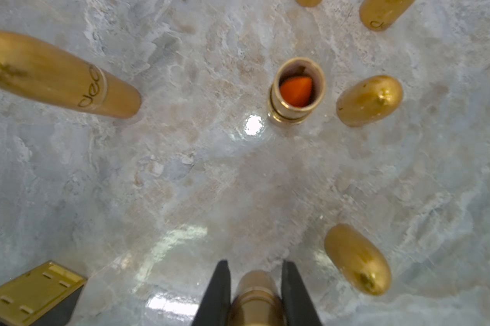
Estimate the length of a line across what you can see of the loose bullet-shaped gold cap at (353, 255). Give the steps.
Physical span ≈ 3.6 cm
Edges: (328, 230), (387, 289)
Span in pixels = sqrt((387 - 328)^2 + (289 - 230)^2) = 83 px
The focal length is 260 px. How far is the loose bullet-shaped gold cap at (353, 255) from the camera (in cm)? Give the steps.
Depth = focal length * physical span / span in pixels = 260 * 3.6 / 83 = 11.3 cm
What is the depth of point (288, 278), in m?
0.082
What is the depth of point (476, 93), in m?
0.140
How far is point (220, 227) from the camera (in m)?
0.135
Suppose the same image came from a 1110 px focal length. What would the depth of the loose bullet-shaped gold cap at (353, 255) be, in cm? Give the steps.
Depth = focal length * physical span / span in pixels = 1110 * 3.6 / 83 = 48.1 cm
